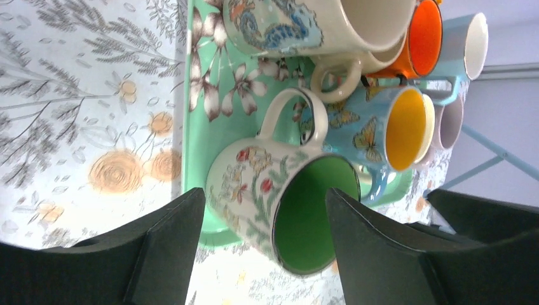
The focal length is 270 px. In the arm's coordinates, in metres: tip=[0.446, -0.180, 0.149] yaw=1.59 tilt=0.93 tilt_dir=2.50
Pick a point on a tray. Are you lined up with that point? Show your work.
Tray: pixel (227, 74)
Spot straight below the gripper: (182, 156)
Offset right in the image ≈ 0.053 m
Offset up in the image ≈ 0.073 m
Image right, in the arm's axes = (cos(yaw), sin(yaw)) = (cos(1.59), sin(1.59)) = (-0.019, 1.000)
Image up, in the arm's axes = (-sin(yaw), cos(yaw)) = (-1.000, -0.019)
Move = offset right × image right + offset up × image up = 0.053 × (-0.019, 1.000) + 0.073 × (-1.000, -0.019) = (-0.074, 0.052) m
Target = tip + move = (0.446, -0.180) + (-0.074, 0.052) = (0.372, -0.128) m
Distance to move = √((-0.074)² + 0.052²) = 0.090 m
Lined up (within 0.02 m)? 0.090 ≥ 0.02, so no
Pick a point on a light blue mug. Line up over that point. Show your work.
Light blue mug: pixel (464, 41)
Spot straight below the gripper: (182, 156)
Offset right in the image ≈ 0.316 m
Offset up in the image ≈ 0.120 m
Image right, in the arm's axes = (cos(yaw), sin(yaw)) = (cos(1.59), sin(1.59)) = (-0.019, 1.000)
Image up, in the arm's axes = (-sin(yaw), cos(yaw)) = (-1.000, -0.019)
Move = offset right × image right + offset up × image up = 0.316 × (-0.019, 1.000) + 0.120 × (-1.000, -0.019) = (-0.126, 0.314) m
Target = tip + move = (0.446, -0.180) + (-0.126, 0.314) = (0.320, 0.134) m
Distance to move = √((-0.126)² + 0.314²) = 0.338 m
Lined up already (within 0.02 m)? 0.338 ≥ 0.02, so no
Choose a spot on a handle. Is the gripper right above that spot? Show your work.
Handle: pixel (285, 95)
Spot straight below the gripper: (182, 156)
Offset right in the image ≈ 0.084 m
Offset up in the image ≈ 0.052 m
Image right, in the arm's axes = (cos(yaw), sin(yaw)) = (cos(1.59), sin(1.59)) = (-0.019, 1.000)
Image up, in the arm's axes = (-sin(yaw), cos(yaw)) = (-1.000, -0.019)
Move = offset right × image right + offset up × image up = 0.084 × (-0.019, 1.000) + 0.052 × (-1.000, -0.019) = (-0.054, 0.083) m
Target = tip + move = (0.446, -0.180) + (-0.054, 0.083) = (0.392, -0.097) m
Distance to move = √((-0.054)² + 0.083²) = 0.099 m
Lined up (within 0.02 m)? 0.099 ≥ 0.02, so no
